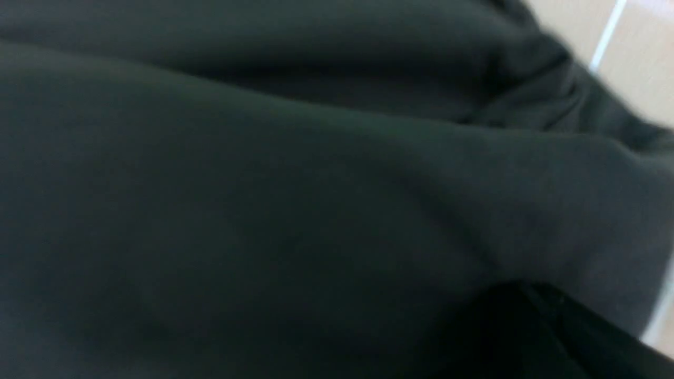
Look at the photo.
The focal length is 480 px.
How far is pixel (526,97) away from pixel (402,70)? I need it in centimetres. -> about 3.9 cm
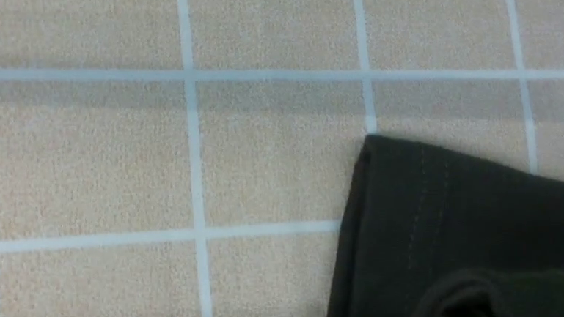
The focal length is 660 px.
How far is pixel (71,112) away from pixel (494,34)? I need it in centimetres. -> about 11.6 cm
